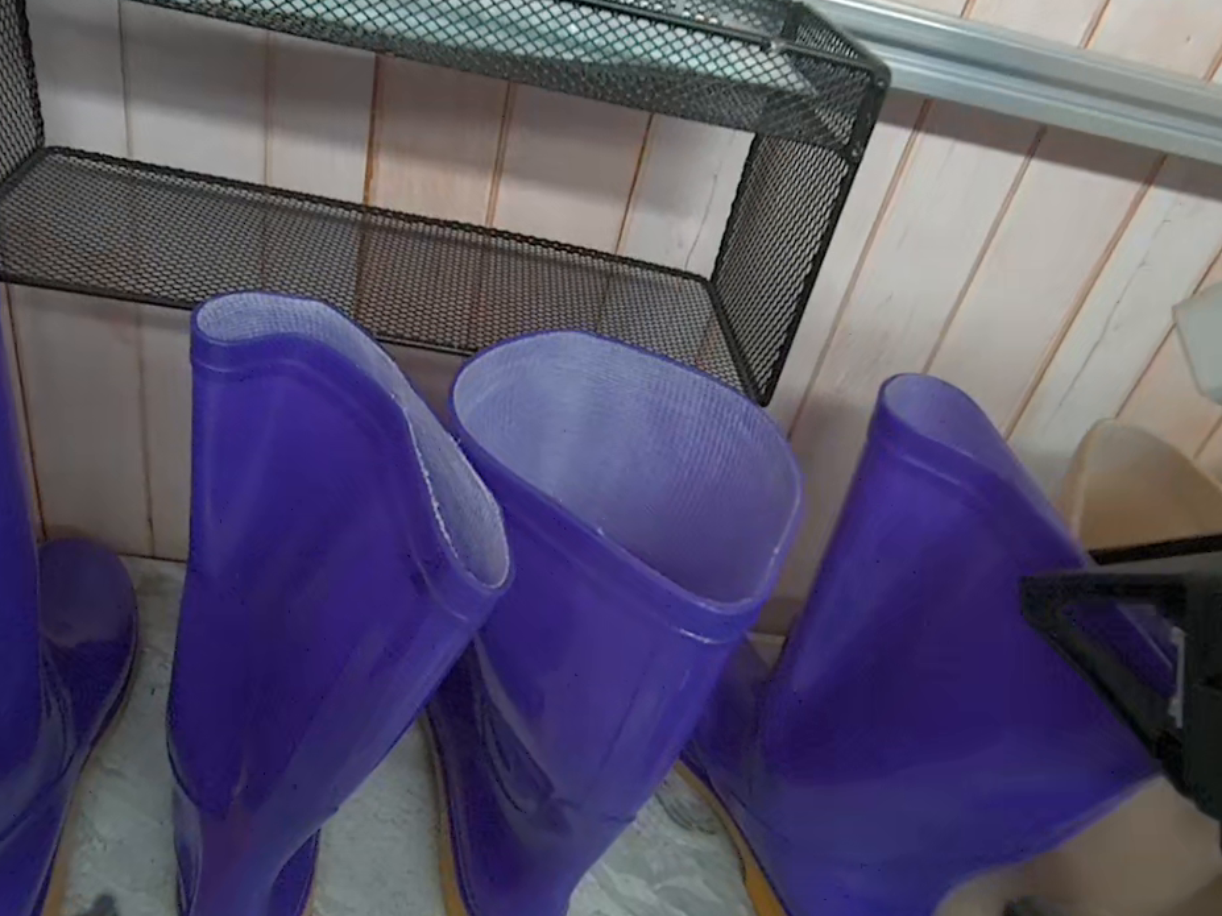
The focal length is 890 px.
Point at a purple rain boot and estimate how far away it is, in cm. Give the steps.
Location: (559, 703)
Edges: (594, 862), (633, 348)
Size in the image = √((633 − 594)² + (862 − 348)²) = 515 px
Real size ≈ 18.6 cm
Distance = focal length × real size ÷ size in the image = 890 × 18.6 ÷ 515 = 32.1 cm
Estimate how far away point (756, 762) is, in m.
0.437
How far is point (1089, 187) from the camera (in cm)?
48.3
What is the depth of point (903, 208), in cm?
48.7
